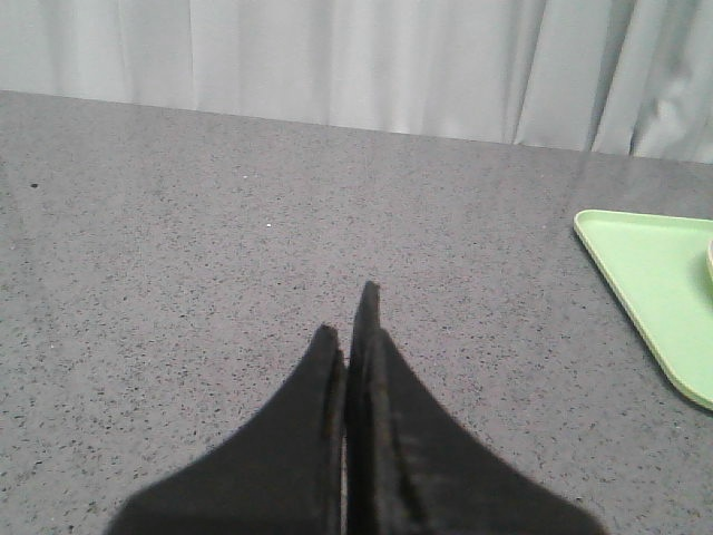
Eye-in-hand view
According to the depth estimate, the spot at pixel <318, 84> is 0.73 m from the camera.
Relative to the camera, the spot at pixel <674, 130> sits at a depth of 0.75 m.
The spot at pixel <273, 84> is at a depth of 0.73 m.
